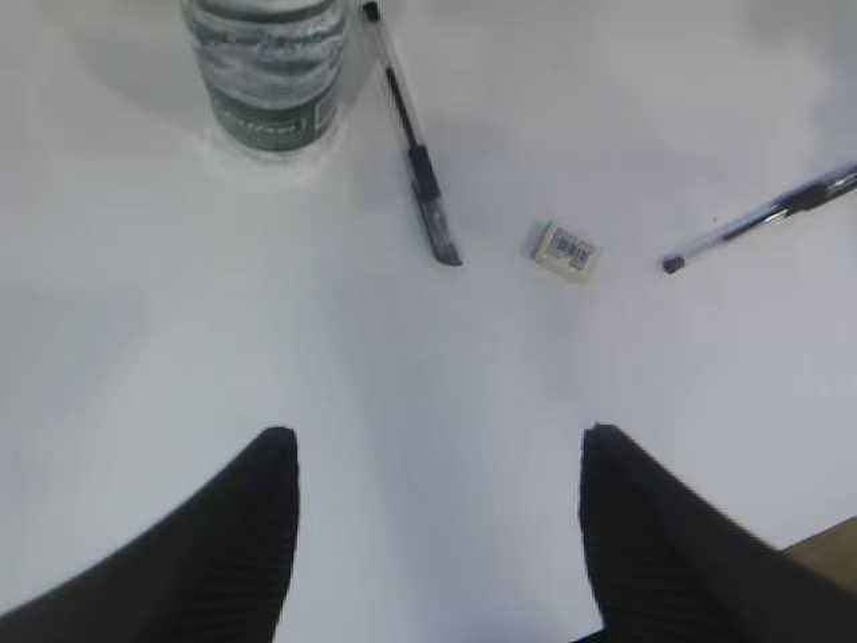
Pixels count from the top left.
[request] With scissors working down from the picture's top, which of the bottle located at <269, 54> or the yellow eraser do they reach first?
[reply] the bottle
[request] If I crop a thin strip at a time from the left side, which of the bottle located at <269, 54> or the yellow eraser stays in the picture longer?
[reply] the yellow eraser
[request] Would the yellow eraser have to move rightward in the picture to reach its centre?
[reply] no
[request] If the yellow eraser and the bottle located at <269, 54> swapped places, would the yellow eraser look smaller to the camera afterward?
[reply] no
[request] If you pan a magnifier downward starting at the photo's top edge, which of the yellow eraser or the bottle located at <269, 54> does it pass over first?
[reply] the bottle
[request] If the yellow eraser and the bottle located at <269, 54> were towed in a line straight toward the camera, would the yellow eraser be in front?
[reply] no
